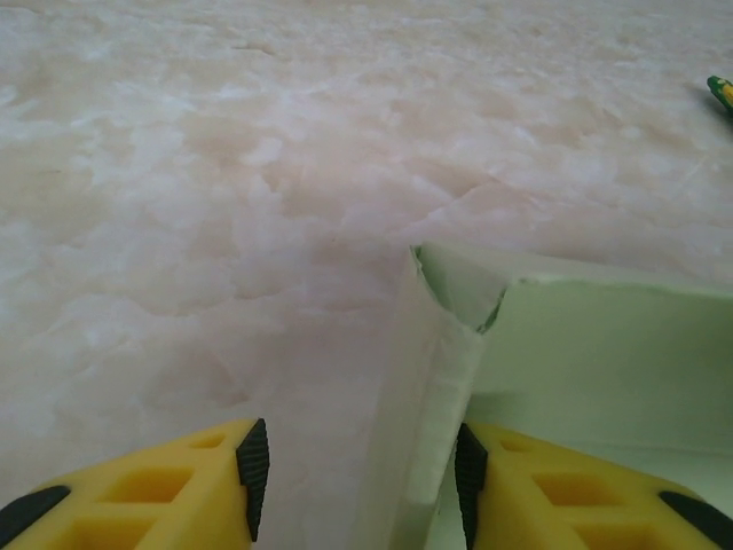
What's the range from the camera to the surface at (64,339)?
~16.8 cm
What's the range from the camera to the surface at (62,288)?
~18.0 cm
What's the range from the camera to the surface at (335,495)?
~14.8 cm
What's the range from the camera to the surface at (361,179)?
~23.7 cm
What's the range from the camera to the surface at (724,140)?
~30.1 cm
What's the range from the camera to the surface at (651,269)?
~22.4 cm
